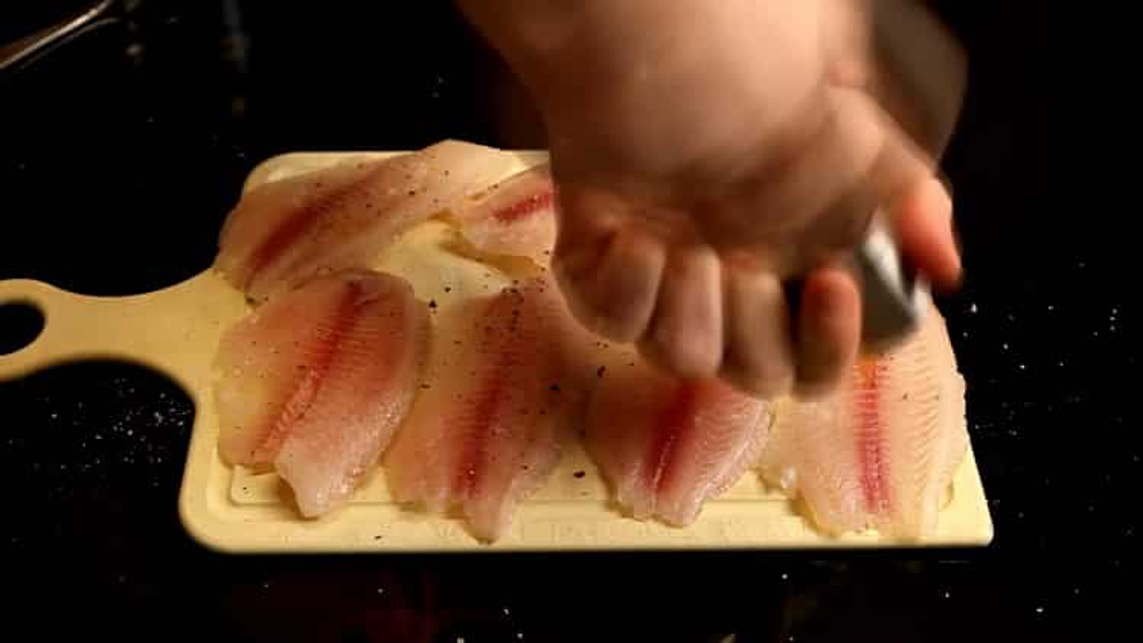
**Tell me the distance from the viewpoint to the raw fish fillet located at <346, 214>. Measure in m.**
Estimated at 0.955 m.

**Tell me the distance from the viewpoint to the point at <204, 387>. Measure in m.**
Estimated at 0.909 m.

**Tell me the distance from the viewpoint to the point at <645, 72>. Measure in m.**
Estimated at 0.674 m.

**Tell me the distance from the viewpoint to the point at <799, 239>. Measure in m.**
Estimated at 0.723 m.

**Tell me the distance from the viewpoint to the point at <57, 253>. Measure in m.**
Estimated at 0.983 m.

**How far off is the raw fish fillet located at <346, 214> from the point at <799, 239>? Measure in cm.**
30.2 cm or so.

